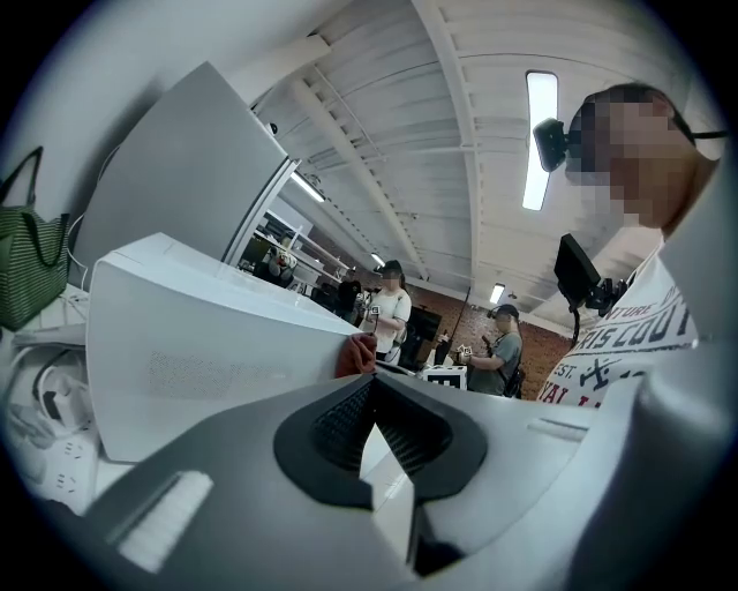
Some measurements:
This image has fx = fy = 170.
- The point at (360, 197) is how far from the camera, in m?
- ~3.042 m
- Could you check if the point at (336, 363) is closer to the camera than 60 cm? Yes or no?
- yes
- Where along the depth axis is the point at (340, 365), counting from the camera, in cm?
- ~31.1 cm
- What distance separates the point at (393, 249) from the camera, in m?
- ~4.554 m
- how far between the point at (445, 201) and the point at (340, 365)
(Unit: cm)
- ~270.1 cm
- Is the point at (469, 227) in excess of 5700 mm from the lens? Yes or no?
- no
